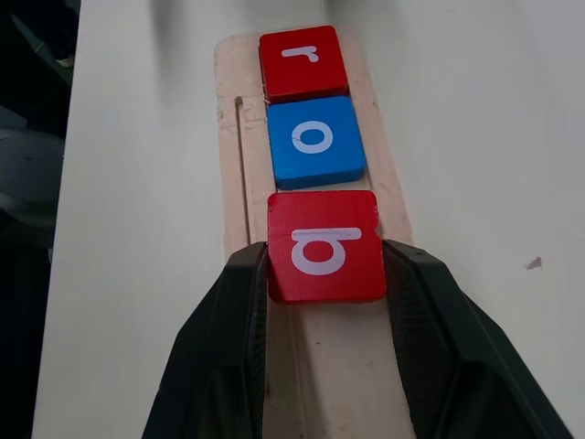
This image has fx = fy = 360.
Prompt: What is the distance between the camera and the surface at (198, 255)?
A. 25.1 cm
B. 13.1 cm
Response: B. 13.1 cm

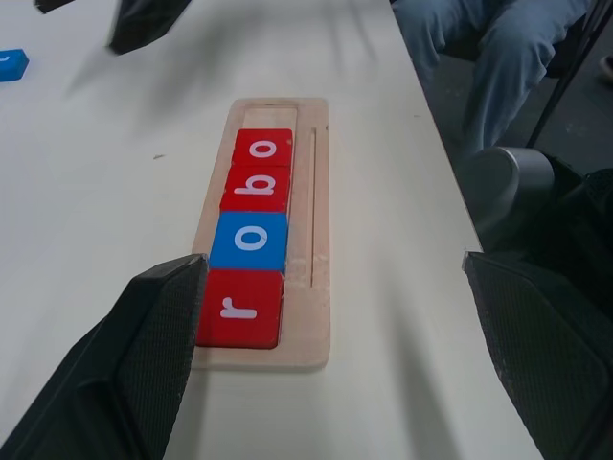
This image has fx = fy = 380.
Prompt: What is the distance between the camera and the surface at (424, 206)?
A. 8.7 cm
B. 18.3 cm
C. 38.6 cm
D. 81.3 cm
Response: B. 18.3 cm

